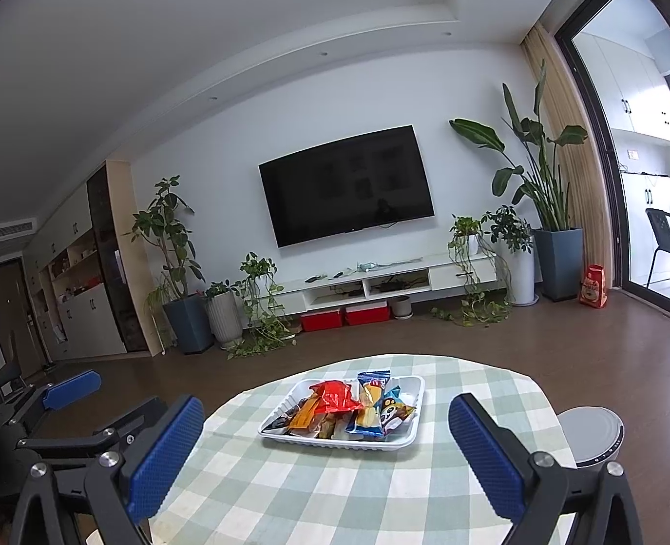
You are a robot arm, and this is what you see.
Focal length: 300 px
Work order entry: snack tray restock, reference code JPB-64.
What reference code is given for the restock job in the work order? The reference code is JPB-64.
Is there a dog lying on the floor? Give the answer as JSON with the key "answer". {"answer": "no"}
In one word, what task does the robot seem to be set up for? Picking
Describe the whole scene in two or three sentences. Dark robot grippers with blue pads reach in around a table covered with a checked cloth, where a white tray holds colorful packaged snacks. Behind it is a living room with a wall-mounted television, a low white cabinet and several potted plants. A glass door stands on the right, and tall shelving lines the left side.
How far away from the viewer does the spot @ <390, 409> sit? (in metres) 0.440 meters
